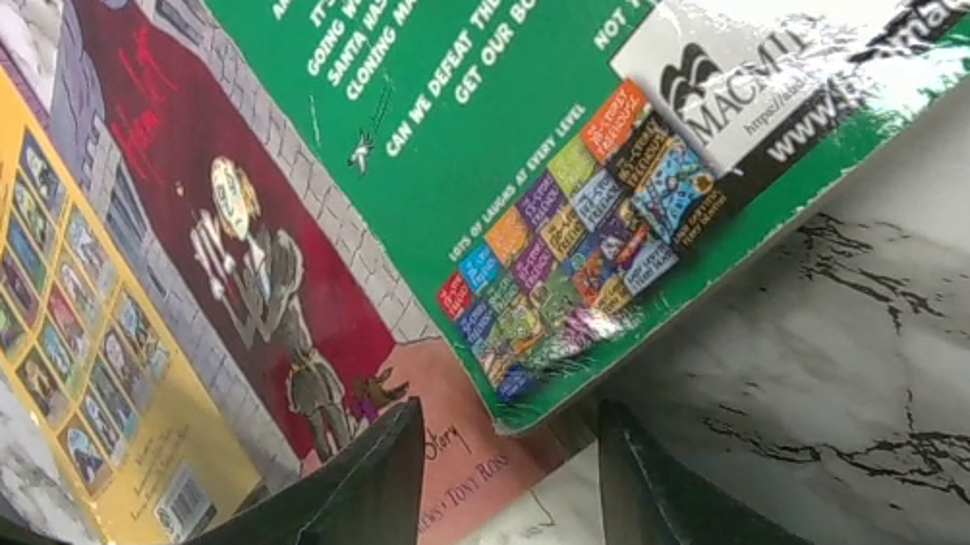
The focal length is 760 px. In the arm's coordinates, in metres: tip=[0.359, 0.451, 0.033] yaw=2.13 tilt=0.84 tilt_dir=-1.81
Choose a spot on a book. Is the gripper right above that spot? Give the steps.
Book: pixel (578, 74)
Where the gripper would land: (547, 399)
Offset right in the picture ≈ 0.024 m
Offset up in the picture ≈ 0.064 m
Picture right, in the arm's axes = (cos(yaw), sin(yaw)) = (cos(2.13), sin(2.13)) = (-0.531, 0.848)
Picture up, in the arm's axes = (-sin(yaw), cos(yaw)) = (-0.848, -0.531)
Move = offset right × picture right + offset up × picture up = 0.024 × (-0.531, 0.848) + 0.064 × (-0.848, -0.531) = (-0.067, -0.014) m
Goal = tip + move = (0.359, 0.451) + (-0.067, -0.014) = (0.292, 0.437) m
Distance to move = √((-0.067)² + (-0.014)²) = 0.068 m
Lined up (within 0.02 m)? 0.068 ≥ 0.02, so no
